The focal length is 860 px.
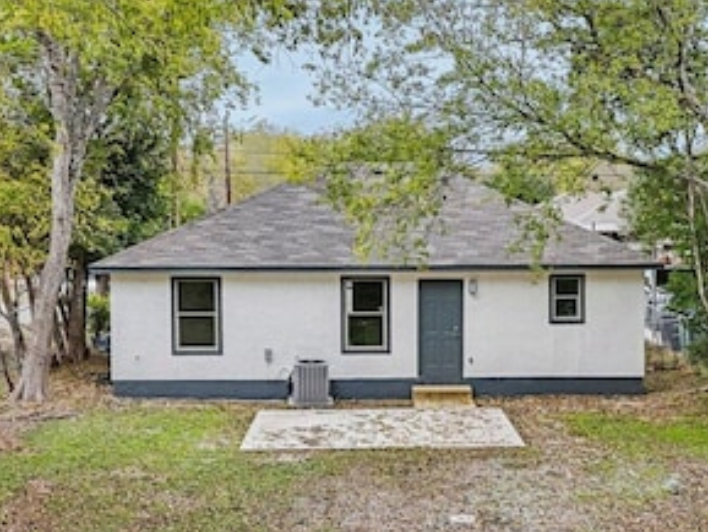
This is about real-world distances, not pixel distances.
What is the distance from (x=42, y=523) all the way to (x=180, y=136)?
1073 cm

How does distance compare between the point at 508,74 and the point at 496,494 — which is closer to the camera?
the point at 496,494

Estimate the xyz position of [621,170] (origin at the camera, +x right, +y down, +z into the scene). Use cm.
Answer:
(442, -157, 1411)

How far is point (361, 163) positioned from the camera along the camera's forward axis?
11.5 m

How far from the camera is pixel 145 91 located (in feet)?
44.3

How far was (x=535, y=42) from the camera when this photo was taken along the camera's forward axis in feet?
34.0

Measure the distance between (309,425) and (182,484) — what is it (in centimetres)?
311

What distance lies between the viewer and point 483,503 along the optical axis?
7876 mm

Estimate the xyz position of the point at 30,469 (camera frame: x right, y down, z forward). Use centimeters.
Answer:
(-355, 225, 952)

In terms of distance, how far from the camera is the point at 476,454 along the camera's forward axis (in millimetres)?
9825

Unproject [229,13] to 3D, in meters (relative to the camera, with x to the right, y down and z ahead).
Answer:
(-0.74, -1.49, 5.18)

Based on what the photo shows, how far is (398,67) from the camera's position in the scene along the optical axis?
10.8m

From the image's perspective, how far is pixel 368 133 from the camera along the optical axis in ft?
37.0

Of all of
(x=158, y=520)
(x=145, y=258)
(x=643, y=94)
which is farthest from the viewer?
(x=145, y=258)

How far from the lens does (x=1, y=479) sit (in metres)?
9.11

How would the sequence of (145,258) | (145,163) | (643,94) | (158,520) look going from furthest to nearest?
(145,163)
(145,258)
(643,94)
(158,520)

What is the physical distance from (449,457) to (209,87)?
887 centimetres

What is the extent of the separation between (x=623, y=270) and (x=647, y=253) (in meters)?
1.30

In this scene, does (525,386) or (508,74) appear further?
(525,386)

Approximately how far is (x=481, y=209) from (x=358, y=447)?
21.1 ft

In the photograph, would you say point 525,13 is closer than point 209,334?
Yes

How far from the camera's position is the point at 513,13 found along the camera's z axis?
10328 mm

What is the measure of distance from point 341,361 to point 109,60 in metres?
5.76
